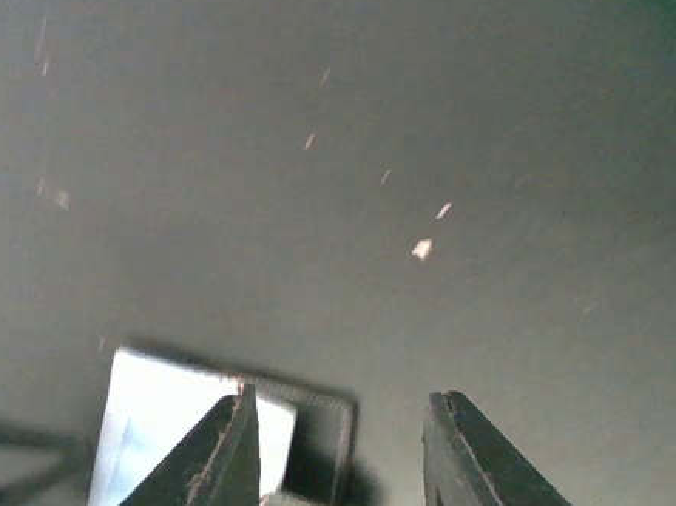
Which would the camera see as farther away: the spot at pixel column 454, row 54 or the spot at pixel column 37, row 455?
the spot at pixel column 37, row 455

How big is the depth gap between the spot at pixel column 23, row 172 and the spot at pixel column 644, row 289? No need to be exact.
about 9 in

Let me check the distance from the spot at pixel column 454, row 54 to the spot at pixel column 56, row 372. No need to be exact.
about 12 in

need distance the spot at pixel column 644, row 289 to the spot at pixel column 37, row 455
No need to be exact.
about 14 in

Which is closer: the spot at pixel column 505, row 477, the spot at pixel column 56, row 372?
the spot at pixel column 505, row 477

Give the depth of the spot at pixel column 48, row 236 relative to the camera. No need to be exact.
about 16 in

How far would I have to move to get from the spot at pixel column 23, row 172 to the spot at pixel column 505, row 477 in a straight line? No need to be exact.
about 18 in

